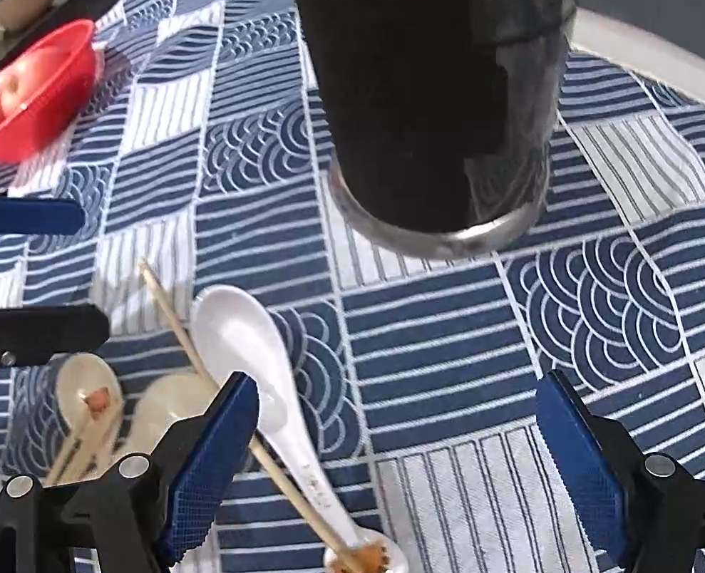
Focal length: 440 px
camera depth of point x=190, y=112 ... 291 mm
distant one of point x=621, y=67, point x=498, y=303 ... Point x=621, y=67
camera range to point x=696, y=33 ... 213 mm
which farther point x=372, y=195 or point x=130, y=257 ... Point x=130, y=257
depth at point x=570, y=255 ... 188 mm
